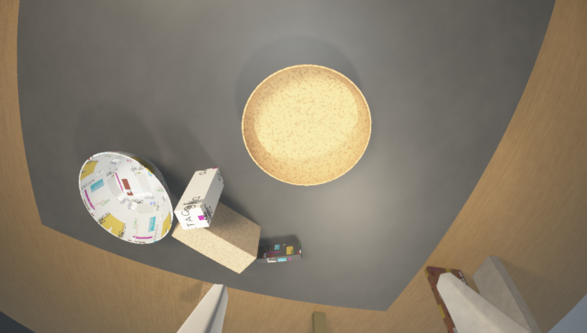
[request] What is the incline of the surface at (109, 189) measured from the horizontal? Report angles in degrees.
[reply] 56
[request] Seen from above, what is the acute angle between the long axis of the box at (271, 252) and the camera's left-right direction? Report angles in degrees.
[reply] 9
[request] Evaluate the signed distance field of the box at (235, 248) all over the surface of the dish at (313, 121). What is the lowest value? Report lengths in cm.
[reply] 10.0
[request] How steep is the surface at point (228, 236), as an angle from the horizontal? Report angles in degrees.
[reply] 90
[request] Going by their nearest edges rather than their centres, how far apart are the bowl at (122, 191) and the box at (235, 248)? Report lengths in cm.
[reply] 0.6
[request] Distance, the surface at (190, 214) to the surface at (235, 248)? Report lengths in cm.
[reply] 8.9
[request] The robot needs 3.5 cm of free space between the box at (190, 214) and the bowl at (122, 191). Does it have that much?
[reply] no
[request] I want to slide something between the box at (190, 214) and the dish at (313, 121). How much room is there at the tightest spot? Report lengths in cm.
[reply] 6.1
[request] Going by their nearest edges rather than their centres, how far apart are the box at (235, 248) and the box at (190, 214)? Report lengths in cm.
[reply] 0.5
